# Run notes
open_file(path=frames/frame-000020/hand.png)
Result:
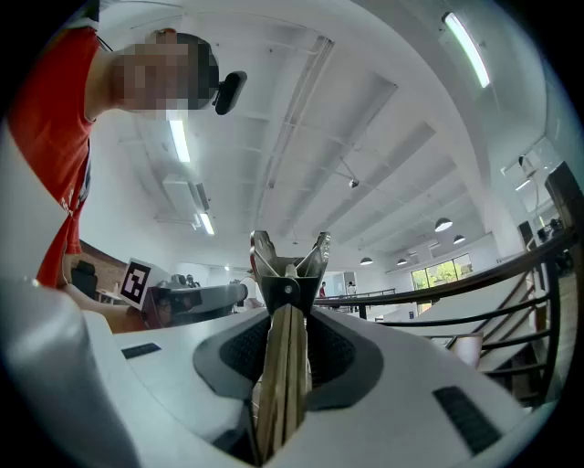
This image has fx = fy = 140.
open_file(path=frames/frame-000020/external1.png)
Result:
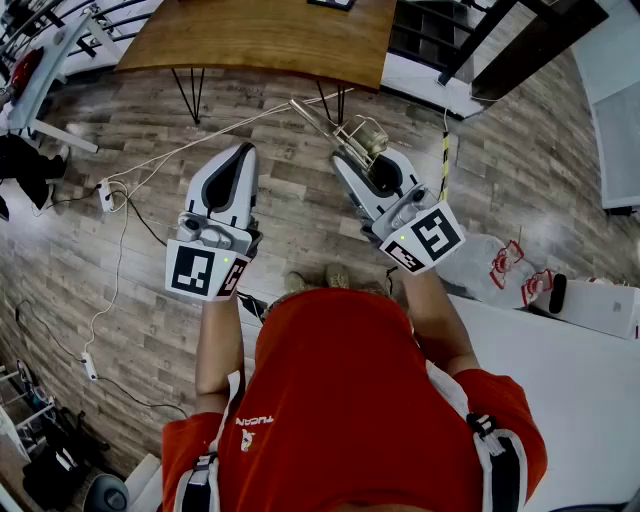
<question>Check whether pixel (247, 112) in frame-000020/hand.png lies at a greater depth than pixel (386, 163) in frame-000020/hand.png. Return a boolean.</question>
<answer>False</answer>
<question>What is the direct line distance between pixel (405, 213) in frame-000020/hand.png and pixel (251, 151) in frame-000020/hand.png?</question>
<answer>Around 5.49 m.</answer>
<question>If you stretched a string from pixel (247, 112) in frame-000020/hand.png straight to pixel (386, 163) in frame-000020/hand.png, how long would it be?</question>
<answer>About 3.23 m apart.</answer>
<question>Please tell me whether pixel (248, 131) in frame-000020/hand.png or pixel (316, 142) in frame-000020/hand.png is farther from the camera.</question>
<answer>My answer is pixel (316, 142) in frame-000020/hand.png.</answer>
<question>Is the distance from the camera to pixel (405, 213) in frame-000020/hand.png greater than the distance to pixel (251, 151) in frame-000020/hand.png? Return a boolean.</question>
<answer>True</answer>
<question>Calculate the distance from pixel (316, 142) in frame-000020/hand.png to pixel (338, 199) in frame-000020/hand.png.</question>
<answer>That's roughly 2.02 m.</answer>
